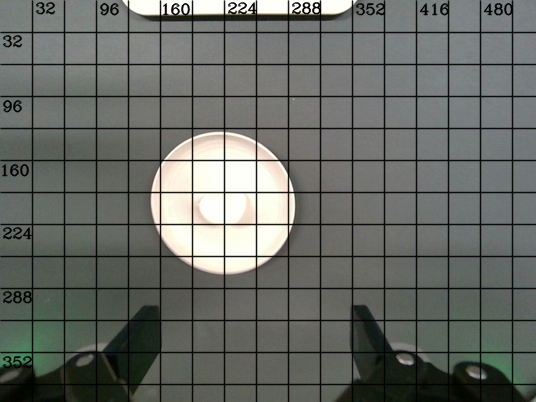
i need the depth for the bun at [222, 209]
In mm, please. Somewhere near 423 millimetres.
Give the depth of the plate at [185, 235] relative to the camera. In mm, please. That's 460 millimetres.
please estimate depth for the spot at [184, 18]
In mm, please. I'd estimate 414 millimetres.
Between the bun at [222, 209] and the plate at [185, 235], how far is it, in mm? I get 79 millimetres.
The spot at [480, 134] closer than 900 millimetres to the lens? yes
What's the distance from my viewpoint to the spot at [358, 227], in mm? About 463 millimetres.
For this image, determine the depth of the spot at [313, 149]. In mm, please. Somewhere near 443 millimetres.
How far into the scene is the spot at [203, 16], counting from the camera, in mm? Estimated at 414 millimetres.
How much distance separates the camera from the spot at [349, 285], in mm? 480 millimetres.
